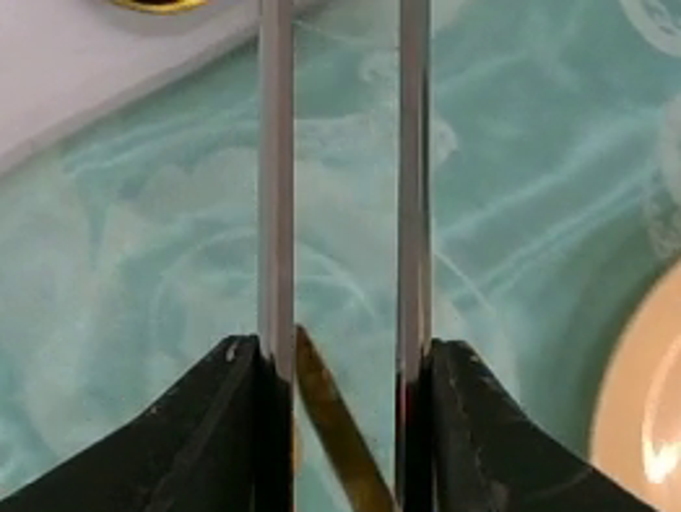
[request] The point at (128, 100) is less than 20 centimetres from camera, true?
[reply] Nope.
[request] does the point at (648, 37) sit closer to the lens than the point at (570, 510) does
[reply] Nope.
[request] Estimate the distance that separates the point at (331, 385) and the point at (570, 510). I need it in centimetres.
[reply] 30.3 centimetres.
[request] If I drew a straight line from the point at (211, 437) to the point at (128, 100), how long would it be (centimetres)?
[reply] 28.8 centimetres.
